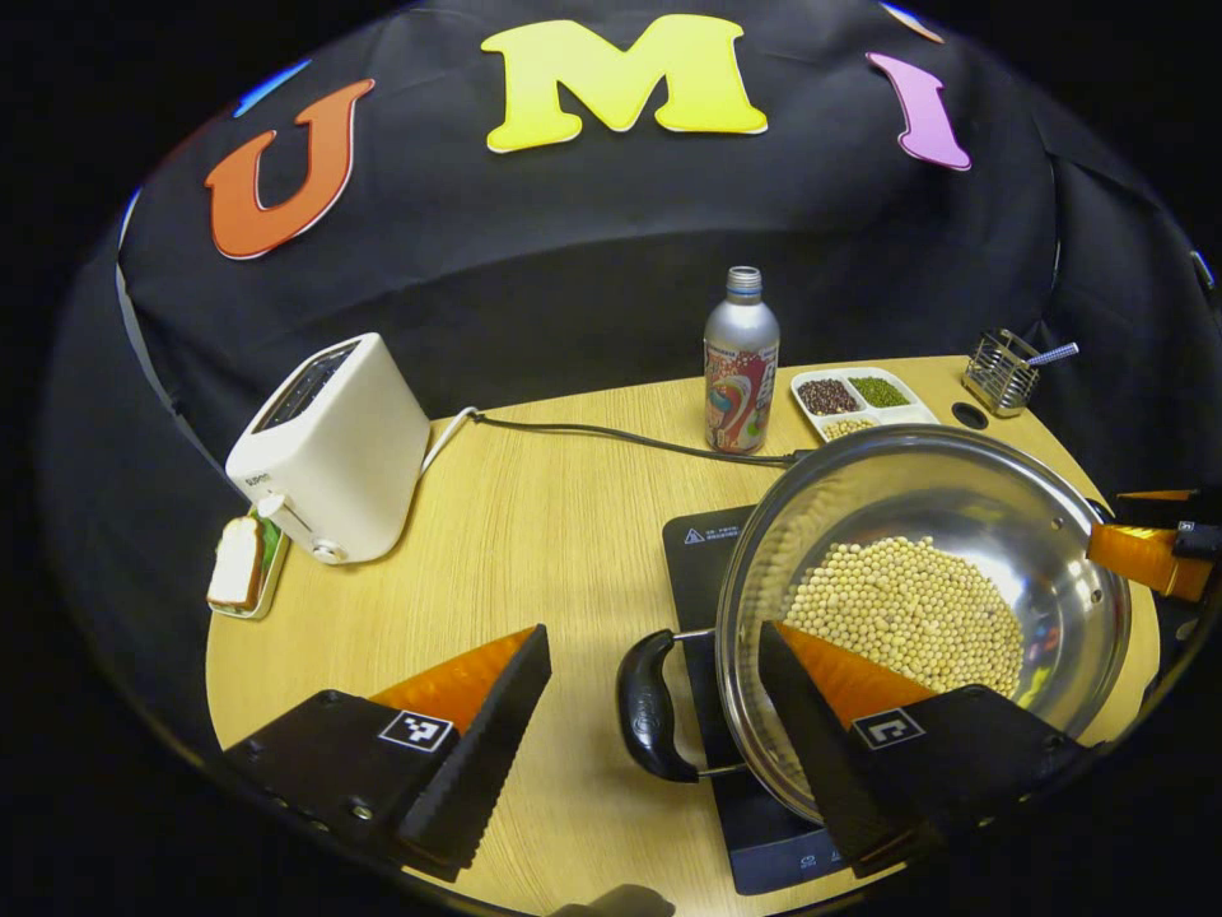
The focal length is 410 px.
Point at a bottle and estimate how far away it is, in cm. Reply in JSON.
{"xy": [741, 329], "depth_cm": 28.5}
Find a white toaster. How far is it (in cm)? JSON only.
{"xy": [327, 450], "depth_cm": 22.7}
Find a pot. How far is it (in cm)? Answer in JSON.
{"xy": [904, 479], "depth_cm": 21.4}
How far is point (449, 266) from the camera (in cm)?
36.9
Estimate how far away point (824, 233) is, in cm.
41.5
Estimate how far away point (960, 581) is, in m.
0.198
